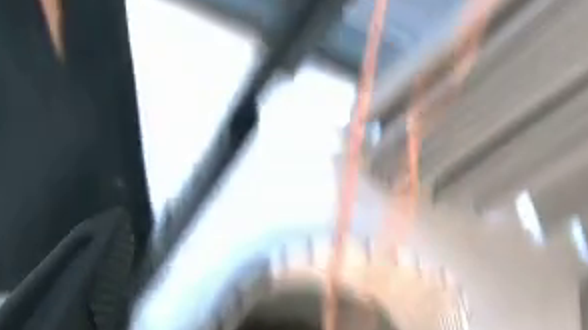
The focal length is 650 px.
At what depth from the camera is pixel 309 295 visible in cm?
114.1

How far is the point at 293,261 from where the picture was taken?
2.734 feet

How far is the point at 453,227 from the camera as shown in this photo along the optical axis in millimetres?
1633

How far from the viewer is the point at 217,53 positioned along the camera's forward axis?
4.572ft

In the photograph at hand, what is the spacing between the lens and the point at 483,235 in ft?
5.488

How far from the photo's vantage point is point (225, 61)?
1.392 meters
